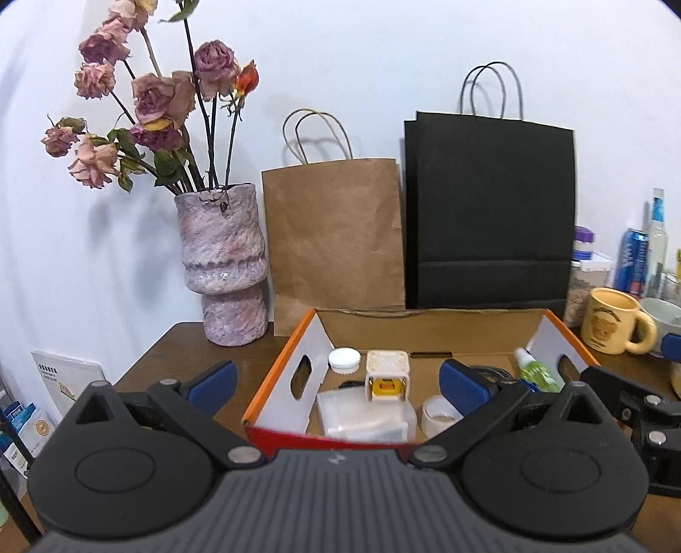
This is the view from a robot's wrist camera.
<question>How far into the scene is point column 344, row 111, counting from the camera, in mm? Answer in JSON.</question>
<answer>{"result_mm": 457}</answer>
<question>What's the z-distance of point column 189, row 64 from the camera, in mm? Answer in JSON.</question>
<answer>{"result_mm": 430}</answer>
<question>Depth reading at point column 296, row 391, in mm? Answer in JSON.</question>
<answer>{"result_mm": 318}</answer>
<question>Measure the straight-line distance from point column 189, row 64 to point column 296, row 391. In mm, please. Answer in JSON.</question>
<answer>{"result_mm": 573}</answer>
